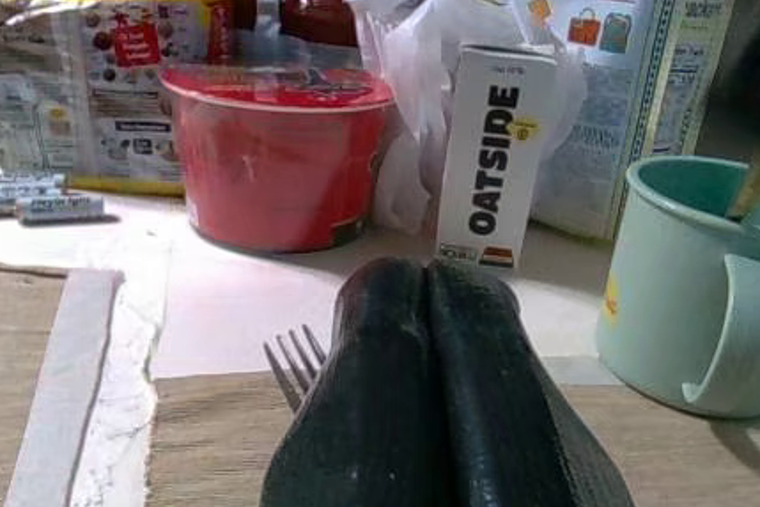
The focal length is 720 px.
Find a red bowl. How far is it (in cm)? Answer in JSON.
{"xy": [279, 149], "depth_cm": 35.8}
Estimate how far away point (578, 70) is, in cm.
38.6
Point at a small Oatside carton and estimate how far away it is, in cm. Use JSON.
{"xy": [498, 156], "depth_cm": 36.0}
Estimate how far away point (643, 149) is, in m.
0.398
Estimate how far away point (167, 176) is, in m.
0.445
